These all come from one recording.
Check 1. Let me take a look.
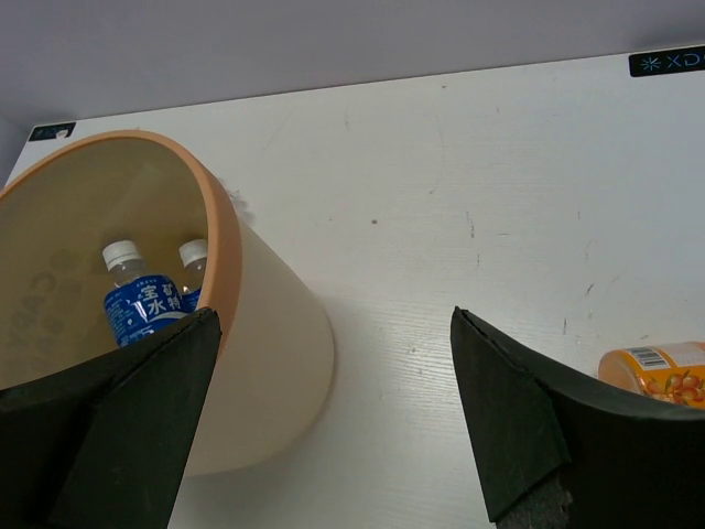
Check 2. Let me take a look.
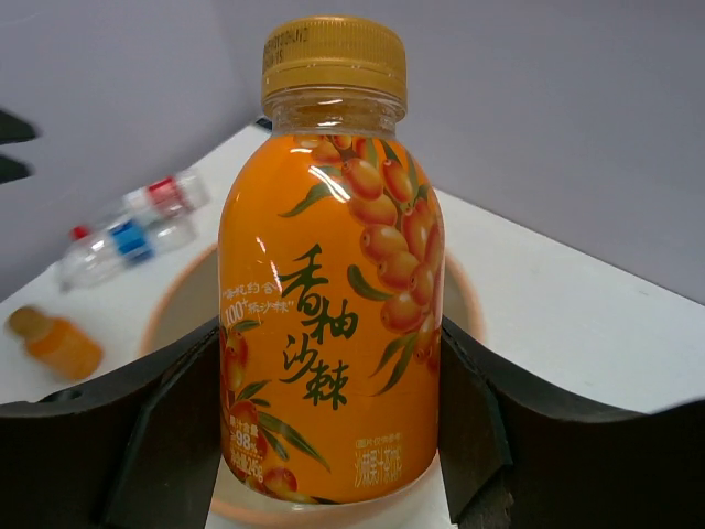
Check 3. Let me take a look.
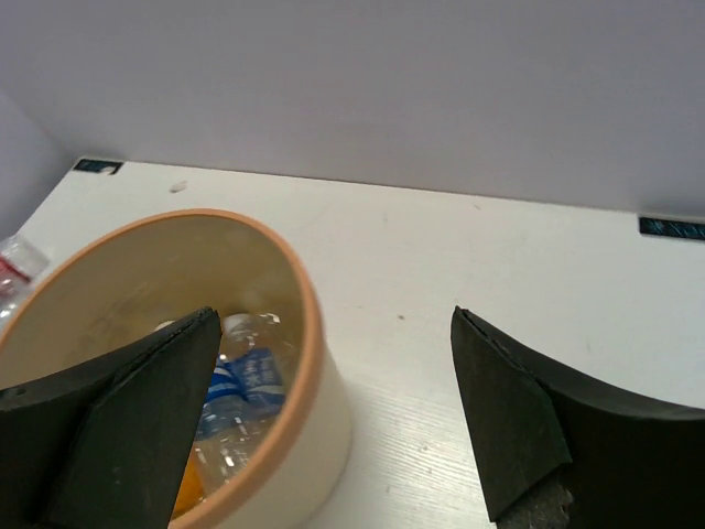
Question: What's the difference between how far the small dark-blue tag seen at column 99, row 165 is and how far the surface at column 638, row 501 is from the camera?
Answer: 77.4 cm

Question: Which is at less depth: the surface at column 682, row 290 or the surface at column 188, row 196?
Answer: the surface at column 682, row 290

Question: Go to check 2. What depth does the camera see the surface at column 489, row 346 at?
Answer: 53.8 cm

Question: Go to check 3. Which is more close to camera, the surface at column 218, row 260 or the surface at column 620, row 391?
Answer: the surface at column 620, row 391

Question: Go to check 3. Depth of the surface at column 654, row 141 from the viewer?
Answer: 48.5 cm

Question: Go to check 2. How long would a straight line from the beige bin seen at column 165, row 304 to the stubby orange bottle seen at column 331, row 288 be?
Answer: 27.4 cm

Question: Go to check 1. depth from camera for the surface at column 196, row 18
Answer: 54.0 cm

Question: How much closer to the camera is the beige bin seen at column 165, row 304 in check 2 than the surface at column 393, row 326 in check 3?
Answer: 20.7 cm

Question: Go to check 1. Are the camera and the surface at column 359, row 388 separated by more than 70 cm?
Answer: no

